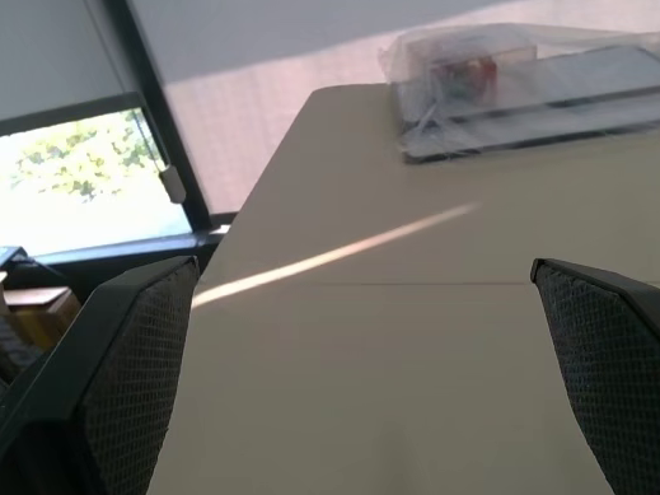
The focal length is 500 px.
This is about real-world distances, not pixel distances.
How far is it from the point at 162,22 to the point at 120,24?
82mm

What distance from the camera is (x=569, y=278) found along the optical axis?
8.9 centimetres

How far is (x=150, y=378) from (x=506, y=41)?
62.7 centimetres

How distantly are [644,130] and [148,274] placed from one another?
487 mm

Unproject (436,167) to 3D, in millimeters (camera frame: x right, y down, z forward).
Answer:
(99, -74, 469)

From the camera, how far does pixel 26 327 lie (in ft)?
4.269

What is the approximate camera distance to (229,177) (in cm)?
104.4

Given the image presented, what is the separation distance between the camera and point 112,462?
0.206 feet

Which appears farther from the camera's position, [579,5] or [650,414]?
[579,5]

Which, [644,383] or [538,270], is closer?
[644,383]

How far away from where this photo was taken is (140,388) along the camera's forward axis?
0.070 metres

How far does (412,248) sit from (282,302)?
0.103 m

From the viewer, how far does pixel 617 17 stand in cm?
75.2

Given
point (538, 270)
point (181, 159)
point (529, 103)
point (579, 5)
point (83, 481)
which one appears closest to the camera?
point (83, 481)

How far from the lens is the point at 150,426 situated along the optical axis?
0.073m

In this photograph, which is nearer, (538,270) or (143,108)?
(538,270)

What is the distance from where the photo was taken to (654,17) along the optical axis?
0.745 m

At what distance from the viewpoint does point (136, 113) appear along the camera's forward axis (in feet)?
3.290

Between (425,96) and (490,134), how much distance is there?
10.7 centimetres

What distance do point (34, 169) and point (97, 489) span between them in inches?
49.63

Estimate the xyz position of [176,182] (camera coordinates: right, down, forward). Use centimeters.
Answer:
(-32.7, -13.8, 106.0)

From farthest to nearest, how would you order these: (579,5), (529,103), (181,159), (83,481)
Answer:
(181,159), (579,5), (529,103), (83,481)

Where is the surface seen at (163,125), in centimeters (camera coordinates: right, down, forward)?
(-33.2, -24.4, 99.1)
